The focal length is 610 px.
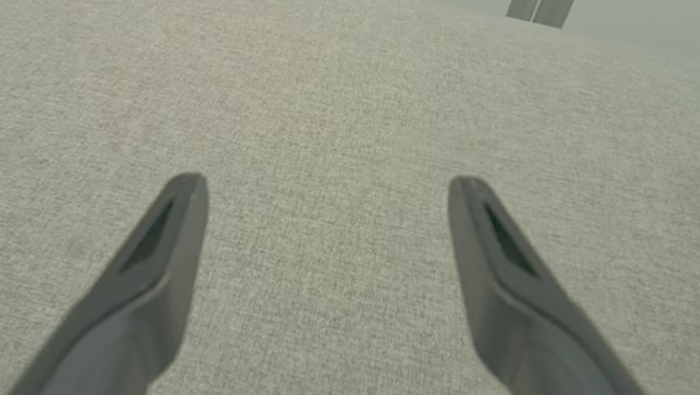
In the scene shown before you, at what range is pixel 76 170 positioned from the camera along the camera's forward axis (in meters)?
0.25

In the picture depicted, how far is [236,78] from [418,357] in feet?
0.58

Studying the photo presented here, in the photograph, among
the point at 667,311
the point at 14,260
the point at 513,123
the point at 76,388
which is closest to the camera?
the point at 76,388

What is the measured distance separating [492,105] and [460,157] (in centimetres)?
5.7

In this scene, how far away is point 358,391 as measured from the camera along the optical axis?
0.20 meters

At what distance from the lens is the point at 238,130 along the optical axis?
0.28 m

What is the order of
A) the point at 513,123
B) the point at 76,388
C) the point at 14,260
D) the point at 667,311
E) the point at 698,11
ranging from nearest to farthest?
the point at 76,388, the point at 14,260, the point at 667,311, the point at 513,123, the point at 698,11

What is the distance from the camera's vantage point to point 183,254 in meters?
0.09

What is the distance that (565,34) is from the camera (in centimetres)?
45.3

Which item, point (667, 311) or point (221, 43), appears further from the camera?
point (221, 43)

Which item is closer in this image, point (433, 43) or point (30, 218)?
point (30, 218)

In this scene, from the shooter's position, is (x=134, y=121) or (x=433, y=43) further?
(x=433, y=43)

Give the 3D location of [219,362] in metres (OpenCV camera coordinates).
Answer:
(-0.043, 0.053, 0.198)

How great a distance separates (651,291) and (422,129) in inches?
4.86

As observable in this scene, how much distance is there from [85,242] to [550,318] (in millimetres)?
189

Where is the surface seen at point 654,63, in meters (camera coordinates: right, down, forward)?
(0.212, -0.094, 0.427)

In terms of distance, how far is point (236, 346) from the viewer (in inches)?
7.98

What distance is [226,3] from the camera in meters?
0.39

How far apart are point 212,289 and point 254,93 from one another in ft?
0.41

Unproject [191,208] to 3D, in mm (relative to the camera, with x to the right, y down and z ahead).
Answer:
(-25, 2, 95)

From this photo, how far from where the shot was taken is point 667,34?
0.78m

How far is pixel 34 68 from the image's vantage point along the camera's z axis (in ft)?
0.97

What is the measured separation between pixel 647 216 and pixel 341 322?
15.8cm
